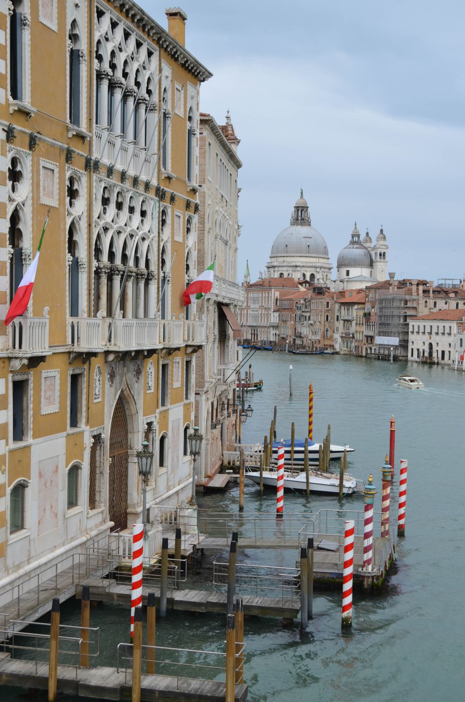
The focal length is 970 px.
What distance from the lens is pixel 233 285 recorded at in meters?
25.9

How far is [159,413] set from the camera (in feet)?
52.6

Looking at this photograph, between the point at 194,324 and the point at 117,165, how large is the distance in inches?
177

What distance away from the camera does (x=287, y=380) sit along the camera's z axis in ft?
207

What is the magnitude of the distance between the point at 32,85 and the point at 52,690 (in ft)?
21.8

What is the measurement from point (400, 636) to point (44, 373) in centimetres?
596

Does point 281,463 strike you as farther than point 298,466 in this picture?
No

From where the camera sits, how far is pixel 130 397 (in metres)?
14.8

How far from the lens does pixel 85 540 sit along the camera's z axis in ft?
42.4

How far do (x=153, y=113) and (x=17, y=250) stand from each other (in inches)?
210

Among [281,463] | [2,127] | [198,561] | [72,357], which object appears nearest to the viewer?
[2,127]

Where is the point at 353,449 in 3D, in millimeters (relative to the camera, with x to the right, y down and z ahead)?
(3797, 3069, 30406)

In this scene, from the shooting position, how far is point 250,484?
24516 mm

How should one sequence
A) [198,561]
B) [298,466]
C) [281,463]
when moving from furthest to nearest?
[298,466]
[281,463]
[198,561]

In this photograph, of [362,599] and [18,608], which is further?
[362,599]

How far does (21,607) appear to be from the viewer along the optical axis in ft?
35.8

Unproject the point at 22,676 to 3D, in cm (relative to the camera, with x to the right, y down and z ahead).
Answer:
(-214, 331, 991)

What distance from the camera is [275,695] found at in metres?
11.2

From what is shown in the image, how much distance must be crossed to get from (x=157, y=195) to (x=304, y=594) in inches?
266

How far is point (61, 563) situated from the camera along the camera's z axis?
12.2 m

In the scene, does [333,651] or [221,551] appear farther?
[221,551]

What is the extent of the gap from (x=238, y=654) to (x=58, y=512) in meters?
3.09

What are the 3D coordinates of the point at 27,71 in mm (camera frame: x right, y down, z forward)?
(-2326, -3164, 11023)
